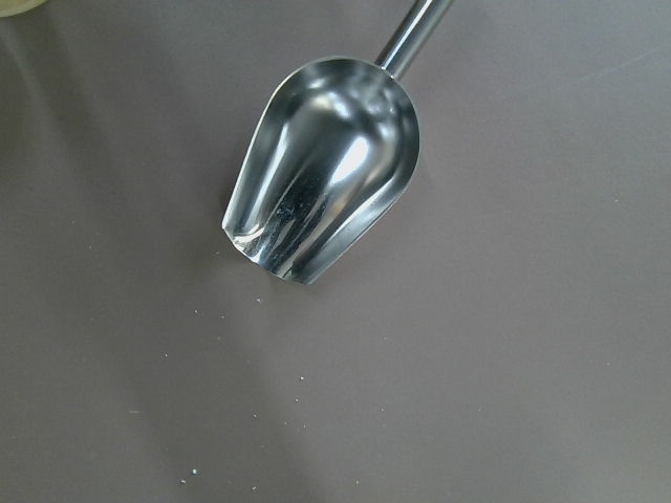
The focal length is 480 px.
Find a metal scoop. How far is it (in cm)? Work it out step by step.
Location: (331, 157)
Edge pixels: (269, 102), (416, 157)
Span in pixels = sqrt((416 - 269)^2 + (157 - 102)^2) = 157 px
True span ≈ 9.4 cm
Distance from the camera = focal length * true span / span in pixels = 480 * 9.4 / 157 = 28.7 cm
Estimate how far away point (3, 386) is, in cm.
33.7
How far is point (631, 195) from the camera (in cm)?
33.6
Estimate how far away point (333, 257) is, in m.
0.311
